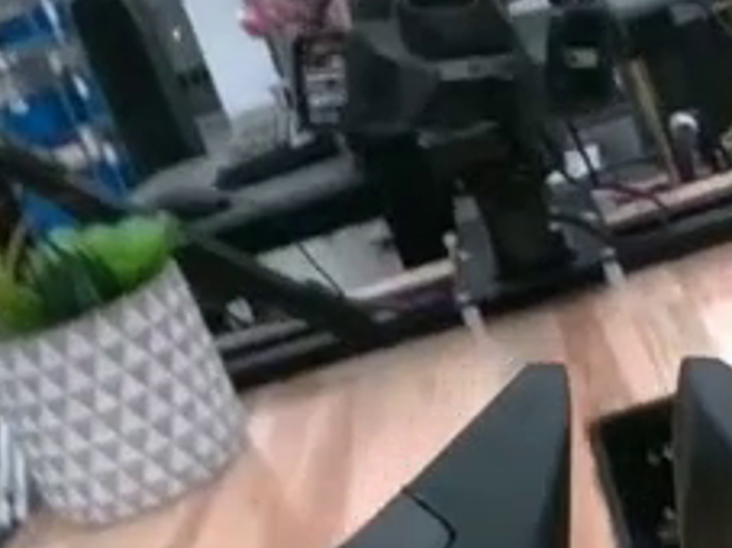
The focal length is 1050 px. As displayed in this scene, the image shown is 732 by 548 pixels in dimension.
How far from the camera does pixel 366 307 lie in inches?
32.10

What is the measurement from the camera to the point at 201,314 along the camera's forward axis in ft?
2.456

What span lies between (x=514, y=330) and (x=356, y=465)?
0.560 ft

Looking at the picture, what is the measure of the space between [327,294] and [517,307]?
144 mm

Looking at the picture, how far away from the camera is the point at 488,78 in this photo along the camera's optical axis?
0.605 metres

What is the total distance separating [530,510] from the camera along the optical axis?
7.0cm

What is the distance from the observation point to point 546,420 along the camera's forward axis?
86 millimetres

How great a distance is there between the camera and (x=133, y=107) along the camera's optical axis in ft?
5.453

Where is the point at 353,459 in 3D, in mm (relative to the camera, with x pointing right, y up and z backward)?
(-5, -111, -641)

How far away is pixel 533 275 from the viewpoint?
2.517 feet

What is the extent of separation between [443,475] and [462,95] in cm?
55.1

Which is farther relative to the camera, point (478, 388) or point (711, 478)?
point (478, 388)

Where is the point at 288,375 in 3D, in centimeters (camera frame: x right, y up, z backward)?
(-5.5, -7.7, -81.6)

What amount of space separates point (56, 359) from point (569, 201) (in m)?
0.393

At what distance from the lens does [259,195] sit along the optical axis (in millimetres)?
1197

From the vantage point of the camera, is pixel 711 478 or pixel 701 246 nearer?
pixel 711 478

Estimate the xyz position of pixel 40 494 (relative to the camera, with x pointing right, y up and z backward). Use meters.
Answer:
(-0.214, -0.148, -0.744)

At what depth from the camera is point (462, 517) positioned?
70mm

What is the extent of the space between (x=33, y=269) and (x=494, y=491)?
2.064 ft

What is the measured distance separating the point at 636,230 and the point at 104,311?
1.296 feet
